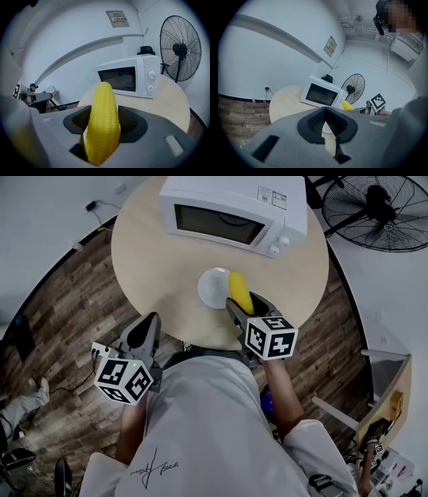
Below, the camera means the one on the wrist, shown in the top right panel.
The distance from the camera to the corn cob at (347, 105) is 241 mm.
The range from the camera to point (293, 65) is 961 mm.
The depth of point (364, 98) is 1145 mm.
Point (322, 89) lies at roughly 434 mm from the camera.
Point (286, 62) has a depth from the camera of 817 mm.
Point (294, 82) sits 1142 mm from the camera.
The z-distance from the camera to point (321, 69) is 1542 mm.
